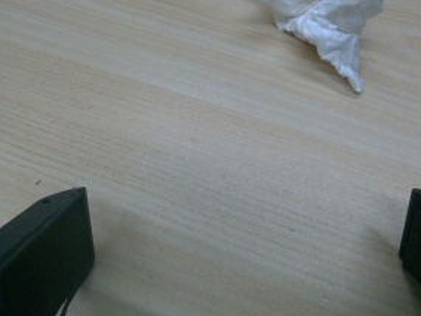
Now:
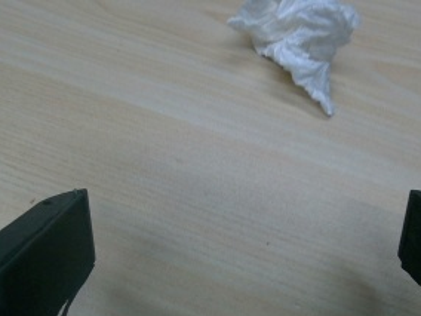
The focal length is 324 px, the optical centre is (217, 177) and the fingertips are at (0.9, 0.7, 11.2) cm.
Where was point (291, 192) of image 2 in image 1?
[317, 174]
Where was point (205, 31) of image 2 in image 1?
[222, 7]
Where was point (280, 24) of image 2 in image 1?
out of view
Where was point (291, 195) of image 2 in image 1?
[317, 177]
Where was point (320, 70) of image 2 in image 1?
[349, 43]
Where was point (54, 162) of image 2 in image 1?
[61, 142]
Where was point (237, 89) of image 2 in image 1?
[257, 66]
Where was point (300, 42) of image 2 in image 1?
[326, 12]
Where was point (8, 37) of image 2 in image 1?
[16, 16]
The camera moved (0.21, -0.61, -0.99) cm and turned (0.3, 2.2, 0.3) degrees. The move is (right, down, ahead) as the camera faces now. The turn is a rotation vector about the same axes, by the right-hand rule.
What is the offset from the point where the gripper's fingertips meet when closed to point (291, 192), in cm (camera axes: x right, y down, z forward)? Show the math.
In image 1: (317, 174)
Lens distortion: small
Corrected for the turn = (317, 174) rotated by (-0.3, -2.2, -0.3) degrees = (304, 175)
Parallax in y = 175 - 192 = -17 px
Pixels from centre = 175 - 177 = -2 px
Depth = (focal length × move down - pixels from centre × move ahead) / parallax = (324 × (-0.61) - (-2) × (-0.99)) / (-17) = (-197.64 - 1.98) / (-17) = -199.62 / (-17) = 11.7 cm
Right of the camera = (x - centre x) × depth / focal length = (291 - 217) × 11.7 / 324 = 2.7 cm
Down from the camera = (y - centre y) × depth / focal length = (192 - 177) × 11.7 / 324 = 0.5 cm
Offset = (right, down, depth) - fingertips = (2.7, 0.5, 11.7) - (0.9, 0.7, 11.2) = (1.8, -0.2, 0.5) cm
Would the fingertips close on that exact spot? maybe
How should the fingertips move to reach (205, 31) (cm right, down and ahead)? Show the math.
In image 1: (222, 7)
Lens distortion: small
Corrected for the turn = (222, 7) rotated by (-0.3, -2.2, -0.3) degrees = (209, 9)
Parallax in y = 9 - 31 = -22 px
Pixels from centre = 9 - 177 = -168 px
Depth = (focal length × move down - pixels from centre × move ahead) / parallax = (324 × (-0.61) - (-168) × (-0.99)) / (-22) = (-197.64 - 166.32) / (-22) = -363.96 / (-22) = 16.5 cm
Right of the camera = (x - centre x) × depth / focal length = (205 - 217) × 16.5 / 324 = -0.6 cm
Down from the camera = (y - centre y) × depth / focal length = (31 - 177) × 16.5 / 324 = -7.4 cm
Offset = (right, down, depth) - fingertips = (-0.6, -7.4, 16.5) - (0.9, 0.7, 11.2) = (-1.5, -8.1, 5.3) cm
Would the fingertips close on that exact spot? no
